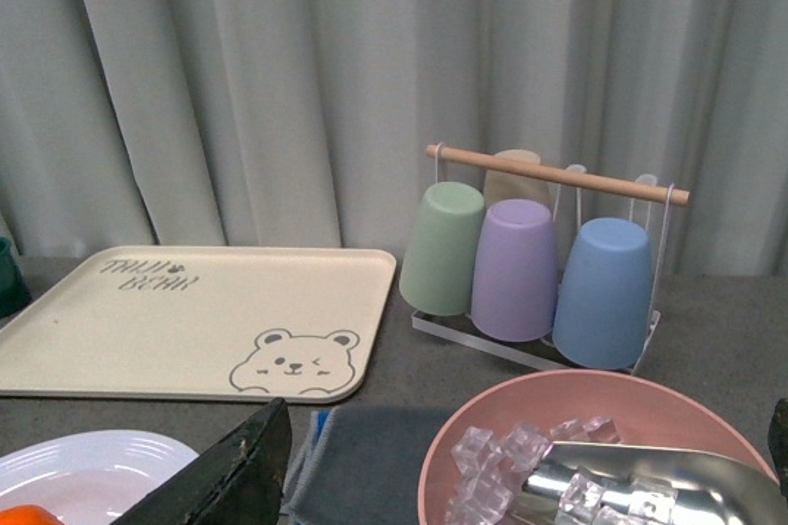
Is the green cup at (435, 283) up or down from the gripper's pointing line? Down.
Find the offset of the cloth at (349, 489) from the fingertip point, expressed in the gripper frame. Left by 9.6 centimeters / down by 27.2 centimeters / forward by 21.5 centimeters.
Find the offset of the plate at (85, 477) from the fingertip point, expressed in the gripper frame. Left by 28.9 centimeters / down by 26.4 centimeters / forward by 21.7 centimeters.
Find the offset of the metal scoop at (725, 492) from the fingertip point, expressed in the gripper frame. Right by 12.8 centimeters / down by 18.3 centimeters / forward by 13.8 centimeters.
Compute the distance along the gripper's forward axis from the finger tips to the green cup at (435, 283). 38.0 centimeters.
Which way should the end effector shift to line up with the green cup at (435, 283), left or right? Left.
